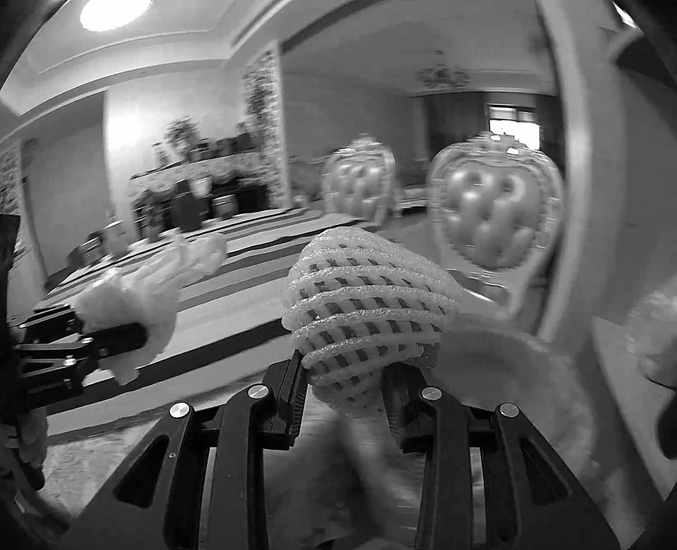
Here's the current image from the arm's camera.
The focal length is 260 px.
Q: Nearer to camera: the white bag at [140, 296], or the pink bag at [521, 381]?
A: white bag
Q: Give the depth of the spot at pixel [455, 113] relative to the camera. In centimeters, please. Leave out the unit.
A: 416.8
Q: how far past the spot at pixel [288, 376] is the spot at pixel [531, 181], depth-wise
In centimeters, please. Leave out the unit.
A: 55.9
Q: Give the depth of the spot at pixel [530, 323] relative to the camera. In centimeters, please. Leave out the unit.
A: 82.9
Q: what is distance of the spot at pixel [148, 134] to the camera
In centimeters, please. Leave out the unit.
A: 202.2
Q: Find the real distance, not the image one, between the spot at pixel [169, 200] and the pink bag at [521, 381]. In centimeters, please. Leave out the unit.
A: 299.3
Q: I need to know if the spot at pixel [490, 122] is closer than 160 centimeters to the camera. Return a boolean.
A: false
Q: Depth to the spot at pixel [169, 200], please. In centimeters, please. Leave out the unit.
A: 222.5
